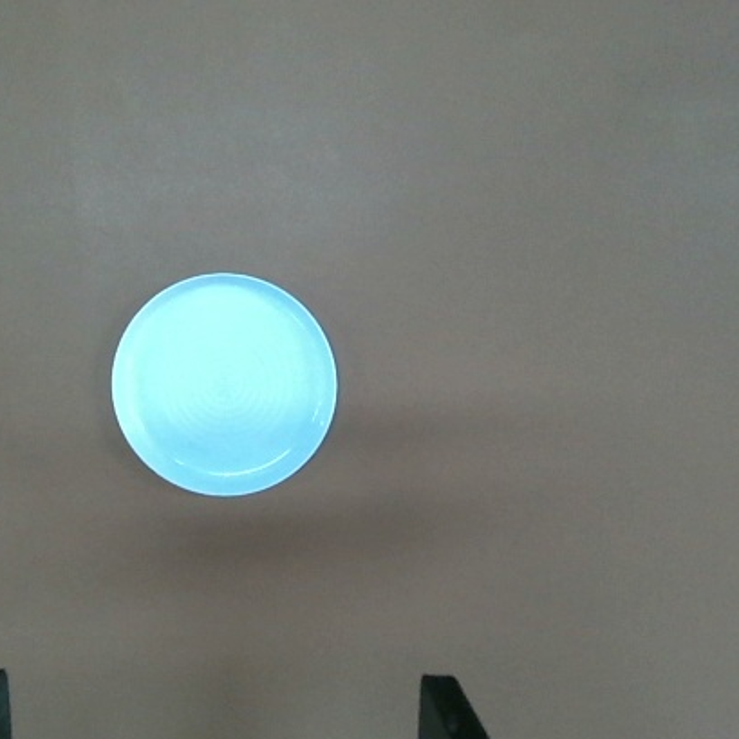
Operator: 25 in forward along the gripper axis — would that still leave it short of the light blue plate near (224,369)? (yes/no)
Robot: no
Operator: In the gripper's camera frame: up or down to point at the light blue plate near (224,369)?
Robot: up
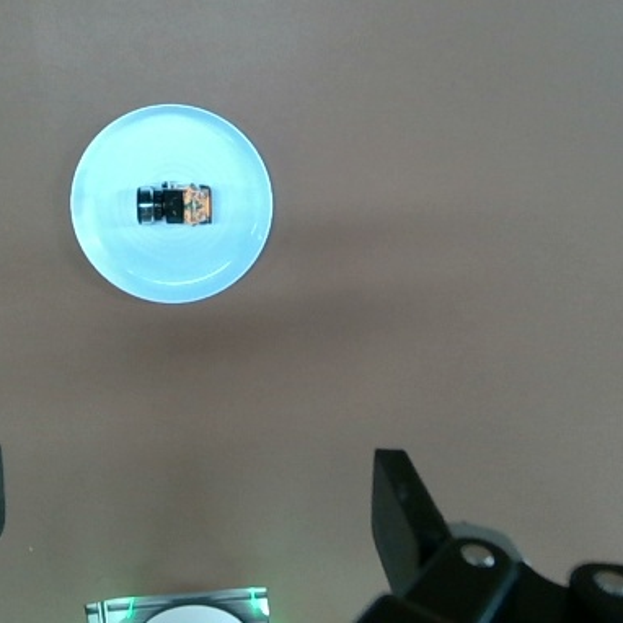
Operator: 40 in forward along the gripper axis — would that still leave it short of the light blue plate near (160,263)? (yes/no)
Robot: no
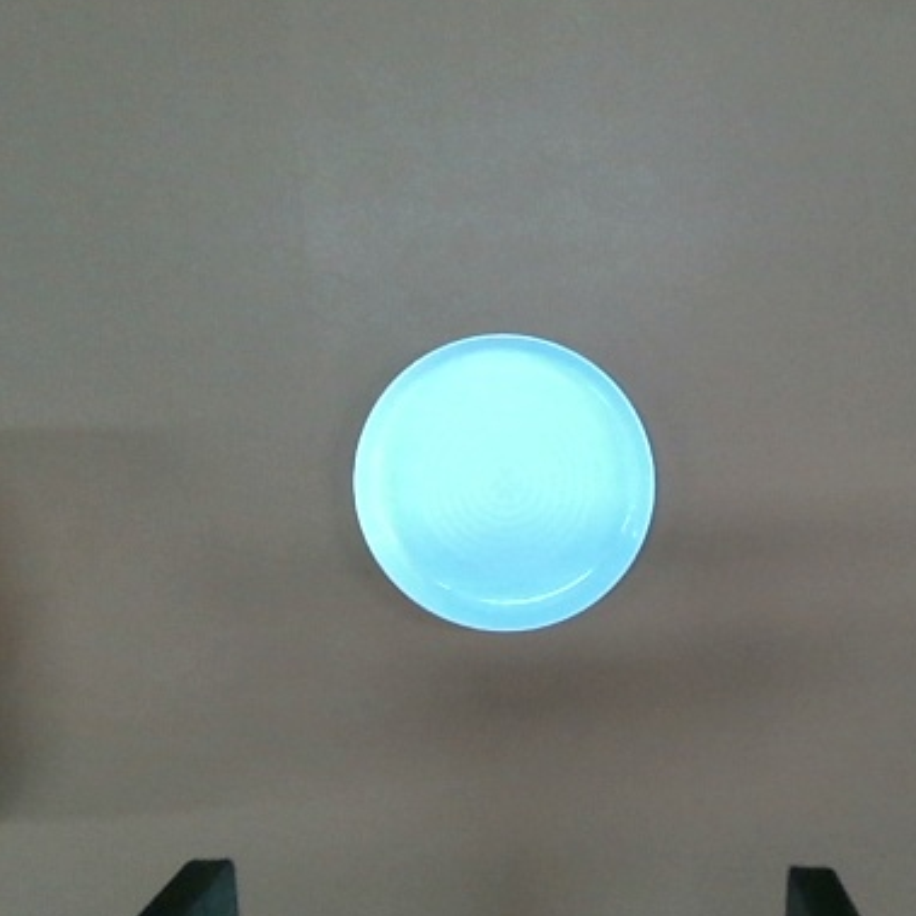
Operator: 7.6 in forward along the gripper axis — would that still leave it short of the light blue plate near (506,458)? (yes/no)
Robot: yes
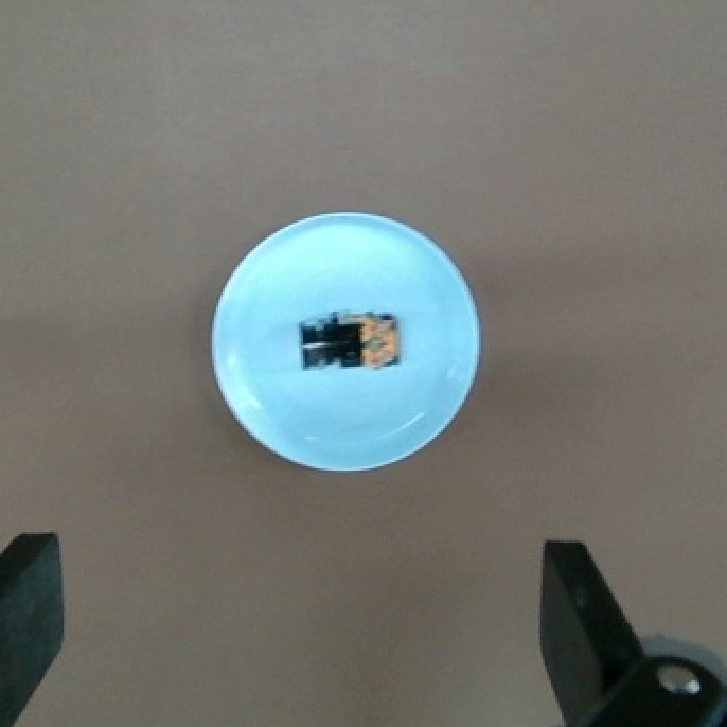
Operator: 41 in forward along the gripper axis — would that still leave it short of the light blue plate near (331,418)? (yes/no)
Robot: no
